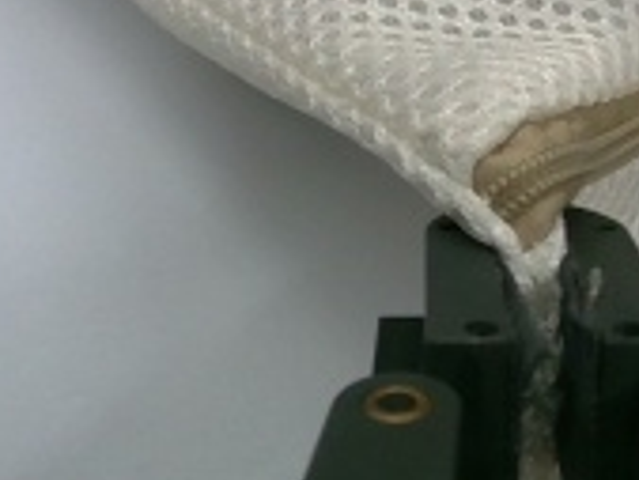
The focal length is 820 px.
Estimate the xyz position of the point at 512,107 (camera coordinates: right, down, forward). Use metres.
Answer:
(0.025, -0.017, 0.102)

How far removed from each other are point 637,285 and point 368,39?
0.05 m

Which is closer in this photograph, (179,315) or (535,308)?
(535,308)

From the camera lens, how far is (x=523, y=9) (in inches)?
5.20

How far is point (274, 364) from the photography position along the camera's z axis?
0.16m

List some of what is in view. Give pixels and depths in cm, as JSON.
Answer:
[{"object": "tan zipper", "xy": [618, 137], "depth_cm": 12.5}]

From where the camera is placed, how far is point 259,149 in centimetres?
18.9

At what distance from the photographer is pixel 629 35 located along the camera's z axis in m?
0.14

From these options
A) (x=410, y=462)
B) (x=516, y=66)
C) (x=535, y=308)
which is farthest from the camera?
(x=516, y=66)

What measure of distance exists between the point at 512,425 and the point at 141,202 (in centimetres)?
11.6

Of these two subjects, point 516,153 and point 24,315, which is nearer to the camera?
point 516,153

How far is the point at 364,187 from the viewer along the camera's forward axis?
18.5cm

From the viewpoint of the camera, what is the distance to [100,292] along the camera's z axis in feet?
0.54

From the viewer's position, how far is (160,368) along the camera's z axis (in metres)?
0.16

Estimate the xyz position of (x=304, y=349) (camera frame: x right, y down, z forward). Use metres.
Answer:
(-0.002, 0.021, 0.160)

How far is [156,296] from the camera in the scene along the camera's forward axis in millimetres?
165

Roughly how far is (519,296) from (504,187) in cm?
1.5

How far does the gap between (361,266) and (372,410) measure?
0.335 ft
